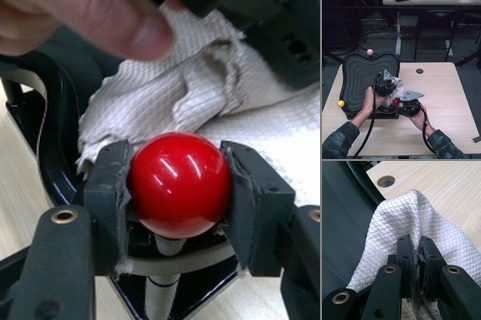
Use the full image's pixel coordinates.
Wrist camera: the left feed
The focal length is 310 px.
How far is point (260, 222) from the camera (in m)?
0.069
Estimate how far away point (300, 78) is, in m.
0.116
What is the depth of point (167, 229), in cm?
7.7
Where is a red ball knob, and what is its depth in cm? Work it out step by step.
Location: (181, 185)
Edges: (179, 134), (179, 238)
Size in the image = 238 − 134 = 104 px
Actual size ≈ 2.6 cm
Distance = focal length × actual size / size in the image = 310 × 2.6 / 104 = 7.8 cm
